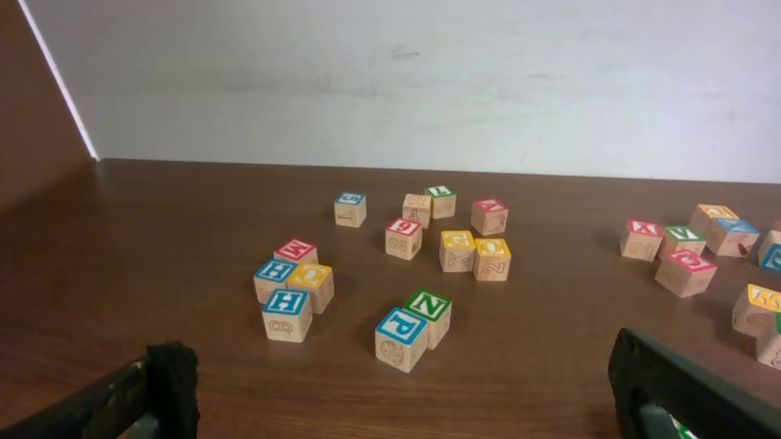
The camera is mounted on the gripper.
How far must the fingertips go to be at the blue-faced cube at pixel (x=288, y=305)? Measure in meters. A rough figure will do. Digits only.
0.23
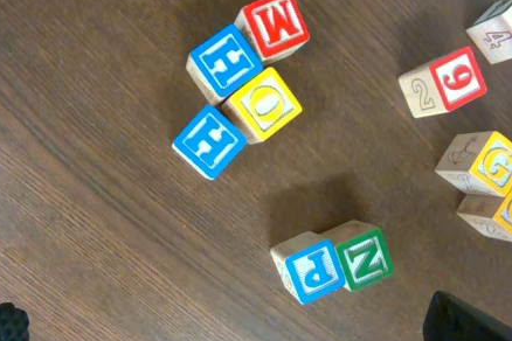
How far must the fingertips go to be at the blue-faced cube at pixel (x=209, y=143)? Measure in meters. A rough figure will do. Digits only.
0.12
